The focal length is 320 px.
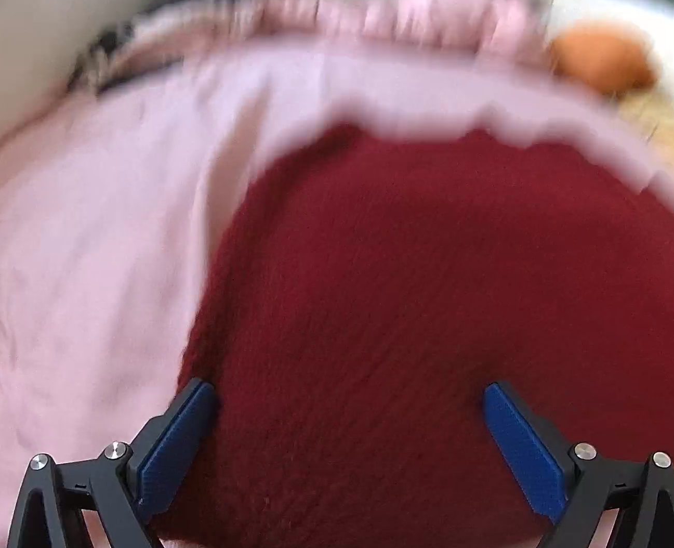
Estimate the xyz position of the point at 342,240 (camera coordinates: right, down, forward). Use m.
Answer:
(0.002, -0.014, 0.139)

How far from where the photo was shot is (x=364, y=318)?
11.4 centimetres

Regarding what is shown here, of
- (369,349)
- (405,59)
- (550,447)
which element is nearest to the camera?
(550,447)

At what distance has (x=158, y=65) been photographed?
58.3 cm

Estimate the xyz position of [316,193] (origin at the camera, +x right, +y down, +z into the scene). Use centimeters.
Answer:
(-1.1, -4.2, 16.2)

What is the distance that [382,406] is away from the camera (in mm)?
94

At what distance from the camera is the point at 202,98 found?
388 mm

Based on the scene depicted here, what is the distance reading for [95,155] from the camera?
0.29 metres

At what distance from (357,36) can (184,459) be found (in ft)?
2.75

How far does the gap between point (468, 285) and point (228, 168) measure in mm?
200

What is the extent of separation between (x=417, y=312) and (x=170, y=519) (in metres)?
0.12

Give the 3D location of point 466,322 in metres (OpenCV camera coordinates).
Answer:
(0.050, 0.018, 0.114)

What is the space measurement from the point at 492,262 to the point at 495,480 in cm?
9.5

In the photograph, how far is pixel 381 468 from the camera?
0.270 feet

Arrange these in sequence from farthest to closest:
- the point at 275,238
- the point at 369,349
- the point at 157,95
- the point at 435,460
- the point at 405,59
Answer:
1. the point at 405,59
2. the point at 157,95
3. the point at 275,238
4. the point at 369,349
5. the point at 435,460

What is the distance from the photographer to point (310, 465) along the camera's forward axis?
0.08 meters

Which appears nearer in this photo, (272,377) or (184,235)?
(272,377)

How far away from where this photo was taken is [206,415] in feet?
0.30

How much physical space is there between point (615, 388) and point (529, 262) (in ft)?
0.25

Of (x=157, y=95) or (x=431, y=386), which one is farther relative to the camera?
(x=157, y=95)

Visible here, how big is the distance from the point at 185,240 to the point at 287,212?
0.221 ft

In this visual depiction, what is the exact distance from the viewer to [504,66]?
1.960 ft
